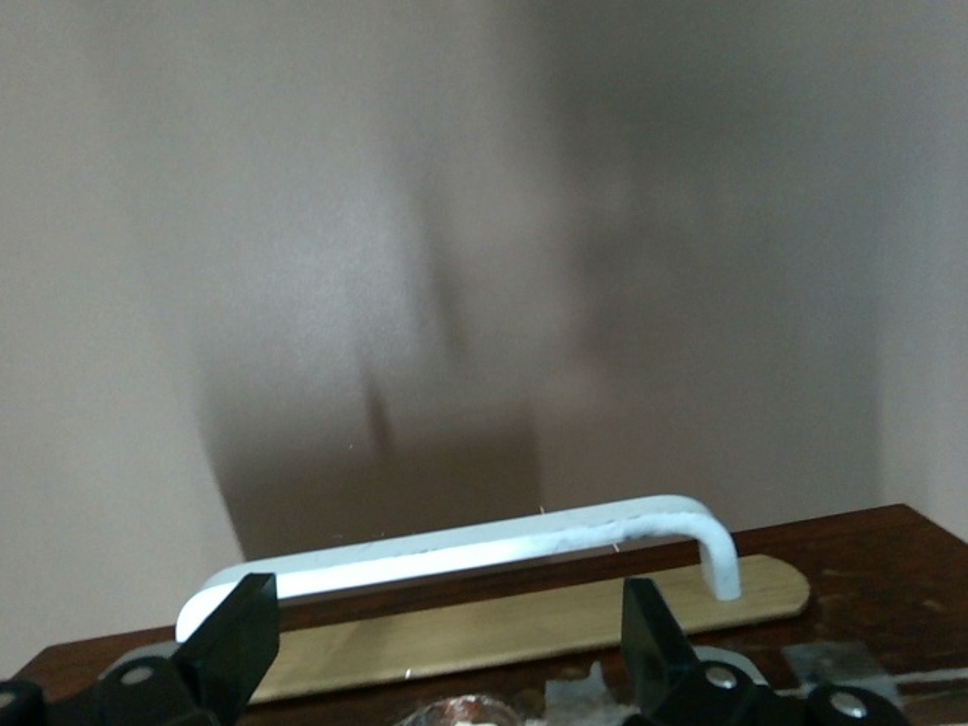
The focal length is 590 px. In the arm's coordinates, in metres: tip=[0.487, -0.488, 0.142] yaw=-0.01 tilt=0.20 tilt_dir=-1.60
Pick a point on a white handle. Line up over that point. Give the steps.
White handle: at (469, 552)
Spot straight below the gripper: (454, 559)
Gap right in the picture ≈ 0.004 m
Gap up in the picture ≈ 0.002 m
Picture right, in the arm's axes = (cos(yaw), sin(yaw)) = (cos(-0.01), sin(-0.01)) = (1.000, -0.010)
Picture up, in the arm's axes = (-sin(yaw), cos(yaw)) = (0.010, 1.000)
Move = gap right × picture right + gap up × picture up = 0.004 × (1.000, -0.010) + 0.002 × (0.010, 1.000) = (0.004, 0.002) m
Goal = tip + move = (0.487, -0.488) + (0.004, 0.002) = (0.491, -0.486) m
Distance to move = √(0.004² + 0.002²) = 0.004 m
Lined up before moving (within 0.02 m)? 0.004 < 0.02, so yes
